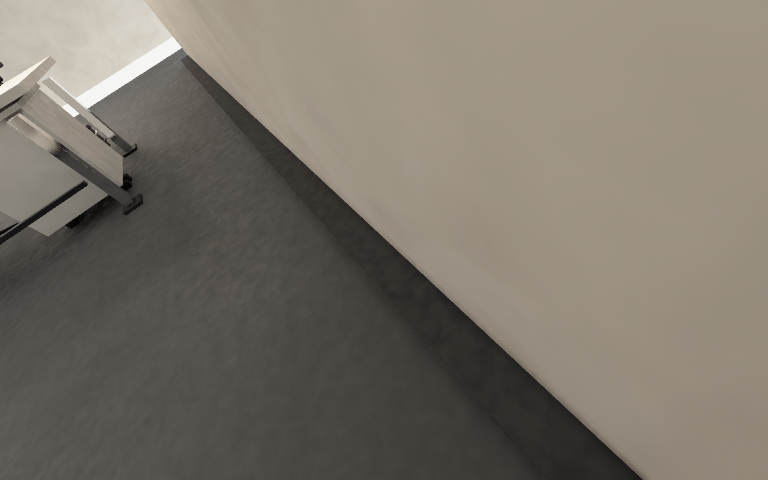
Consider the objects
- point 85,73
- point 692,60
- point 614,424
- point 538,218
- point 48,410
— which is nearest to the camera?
point 692,60

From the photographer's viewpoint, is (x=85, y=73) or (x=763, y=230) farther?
(x=85, y=73)

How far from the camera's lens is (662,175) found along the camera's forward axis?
16.4 centimetres

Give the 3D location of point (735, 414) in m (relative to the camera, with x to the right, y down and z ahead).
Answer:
(0.263, 0.131, 0.240)

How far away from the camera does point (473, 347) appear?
2.473ft

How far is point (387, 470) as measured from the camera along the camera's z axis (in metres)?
0.74

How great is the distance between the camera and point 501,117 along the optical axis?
230 mm

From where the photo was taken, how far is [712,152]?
0.456ft

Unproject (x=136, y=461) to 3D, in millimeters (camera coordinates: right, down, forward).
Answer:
(-759, 679, 983)

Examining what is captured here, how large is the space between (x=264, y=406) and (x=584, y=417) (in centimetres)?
81.7

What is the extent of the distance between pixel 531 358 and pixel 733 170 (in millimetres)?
531

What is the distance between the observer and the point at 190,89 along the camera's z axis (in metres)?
3.40

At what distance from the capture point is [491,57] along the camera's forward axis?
20.2 centimetres

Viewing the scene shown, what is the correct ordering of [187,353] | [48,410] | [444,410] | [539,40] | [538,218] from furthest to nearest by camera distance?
[48,410], [187,353], [444,410], [538,218], [539,40]

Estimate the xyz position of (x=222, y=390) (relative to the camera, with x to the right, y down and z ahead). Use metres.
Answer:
(-0.516, 0.481, 1.025)

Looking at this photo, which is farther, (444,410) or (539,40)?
(444,410)

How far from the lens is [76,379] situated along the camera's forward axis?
1.30m

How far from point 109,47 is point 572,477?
335.93 inches

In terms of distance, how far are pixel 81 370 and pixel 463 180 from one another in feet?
5.79

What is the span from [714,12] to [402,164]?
360 mm

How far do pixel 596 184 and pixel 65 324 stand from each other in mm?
2227

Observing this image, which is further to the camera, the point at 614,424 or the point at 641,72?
the point at 614,424

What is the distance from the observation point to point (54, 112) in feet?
6.67
